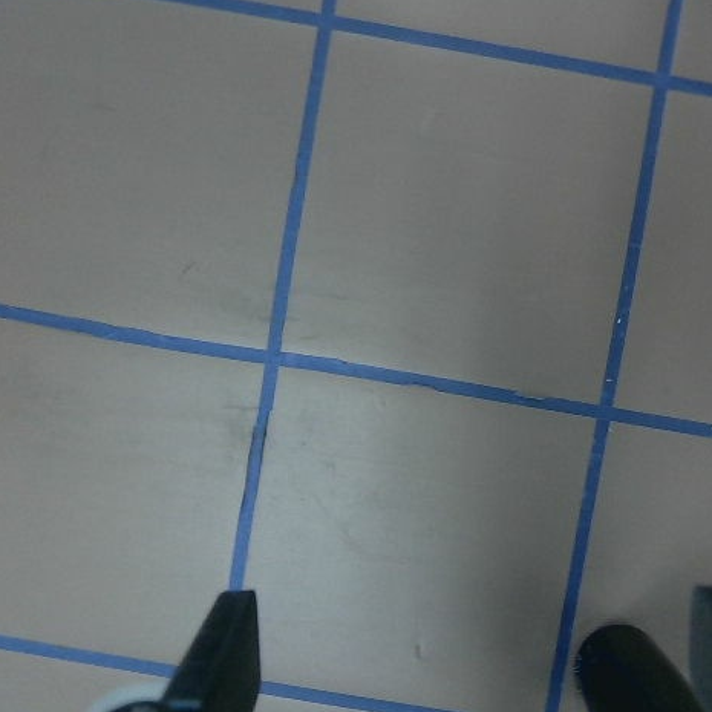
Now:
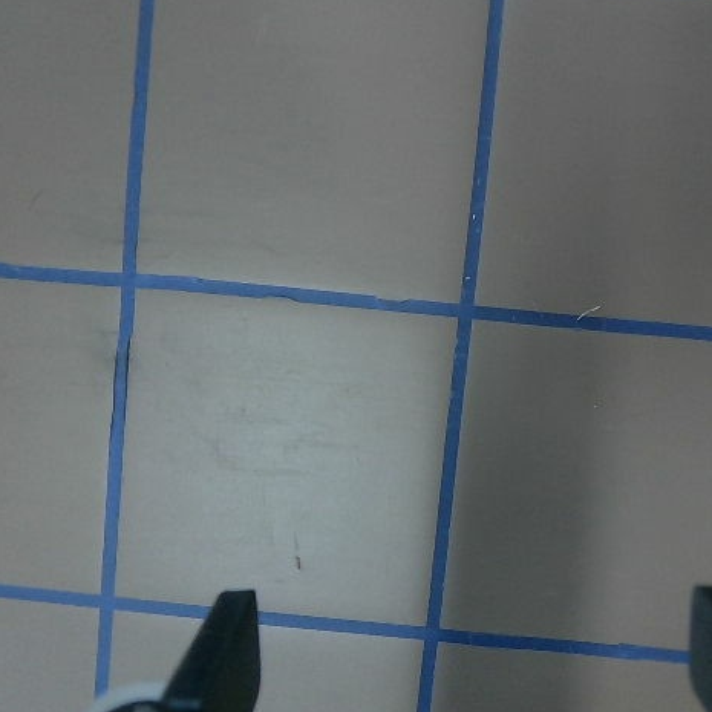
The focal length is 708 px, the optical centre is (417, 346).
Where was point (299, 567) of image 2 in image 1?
[419, 657]
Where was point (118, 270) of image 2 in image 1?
[263, 346]
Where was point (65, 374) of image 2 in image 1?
[199, 447]
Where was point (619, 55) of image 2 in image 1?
out of view
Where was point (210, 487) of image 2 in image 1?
[335, 570]
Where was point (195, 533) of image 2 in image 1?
[316, 616]
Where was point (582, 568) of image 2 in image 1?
hidden
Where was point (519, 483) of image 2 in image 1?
[645, 586]
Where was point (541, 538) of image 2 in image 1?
[662, 642]
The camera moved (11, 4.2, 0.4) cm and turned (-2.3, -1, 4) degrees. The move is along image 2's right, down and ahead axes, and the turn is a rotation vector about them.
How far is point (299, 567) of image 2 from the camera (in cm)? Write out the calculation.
In image 1: (419, 657)
Lens distortion: small
Corrected for the turn = (419, 657) rotated by (2.3, 1, -4) degrees = (452, 623)
Shift in x = 452 − 299 = 153 px
Pixels from centre = 452 − 417 = 35 px
Depth = (focal length × move right − pixels from centre × move ahead) ÷ shift = (708 × 11 − 35 × 0.4) ÷ 153 = (7788 − 14) ÷ 153 = 7774 ÷ 153 = 50.8 cm
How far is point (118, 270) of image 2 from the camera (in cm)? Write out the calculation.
In image 1: (263, 346)
Lens distortion: small
Corrected for the turn = (263, 346) rotated by (2.3, 1, -4) degrees = (275, 328)
Shift in x = 275 − 118 = 157 px
Pixels from centre = 275 − 417 = -142 px
Depth = (focal length × move right − pixels from centre × move ahead) ÷ shift = (708 × 11 − (-142) × 0.4) ÷ 157 = (7788 − (-56.8)) ÷ 157 = 7844.8 ÷ 157 = 50.0 cm
